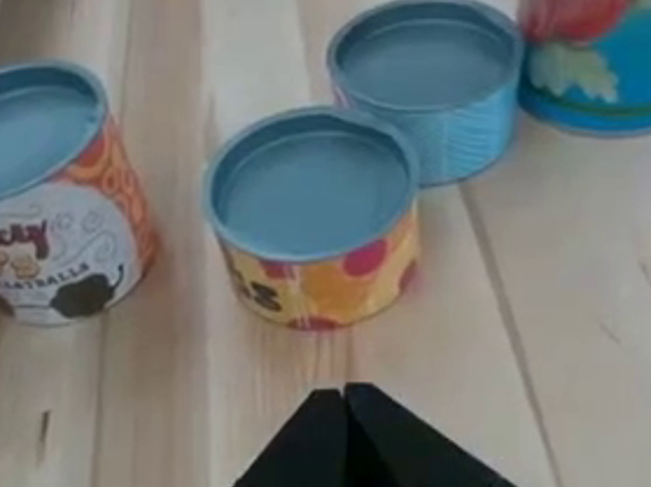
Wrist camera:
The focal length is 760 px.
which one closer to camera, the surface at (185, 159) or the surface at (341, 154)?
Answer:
The surface at (341, 154).
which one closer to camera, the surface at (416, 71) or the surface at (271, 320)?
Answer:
The surface at (271, 320).
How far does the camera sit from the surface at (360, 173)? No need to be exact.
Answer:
23 cm.
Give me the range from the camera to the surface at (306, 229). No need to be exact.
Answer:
22 cm.
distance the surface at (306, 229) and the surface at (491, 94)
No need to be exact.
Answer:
8 cm.
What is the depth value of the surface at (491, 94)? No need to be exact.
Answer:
25 cm.
